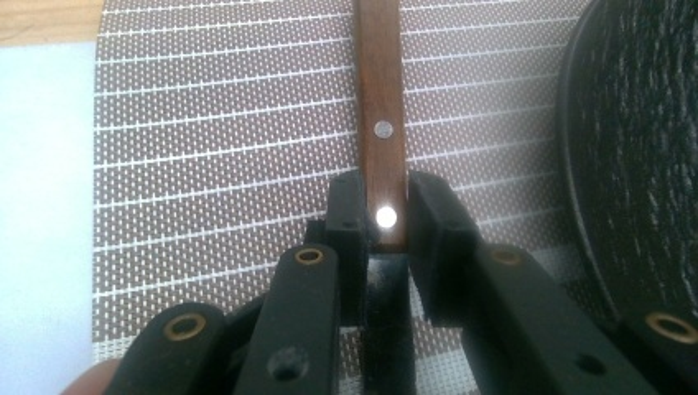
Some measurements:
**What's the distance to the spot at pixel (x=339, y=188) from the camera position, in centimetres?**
9.0

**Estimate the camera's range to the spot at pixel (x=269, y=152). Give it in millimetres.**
114

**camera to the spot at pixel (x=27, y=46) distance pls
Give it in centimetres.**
11.7

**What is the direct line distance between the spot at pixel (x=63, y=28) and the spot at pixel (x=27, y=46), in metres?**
0.013

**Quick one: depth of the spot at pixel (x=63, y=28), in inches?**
4.9

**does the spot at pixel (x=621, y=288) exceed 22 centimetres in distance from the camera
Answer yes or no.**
no

